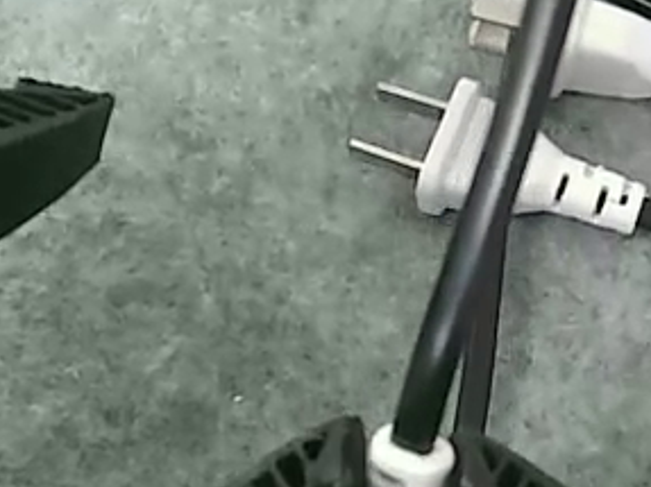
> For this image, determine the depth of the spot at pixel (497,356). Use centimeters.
16.4 centimeters
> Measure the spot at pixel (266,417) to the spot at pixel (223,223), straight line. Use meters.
0.035 meters
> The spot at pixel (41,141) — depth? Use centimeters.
13.9 centimeters
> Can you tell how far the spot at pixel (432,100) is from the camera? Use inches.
7.1 inches
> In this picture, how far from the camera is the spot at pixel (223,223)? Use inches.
7.1 inches
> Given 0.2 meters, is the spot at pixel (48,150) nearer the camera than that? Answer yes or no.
Yes
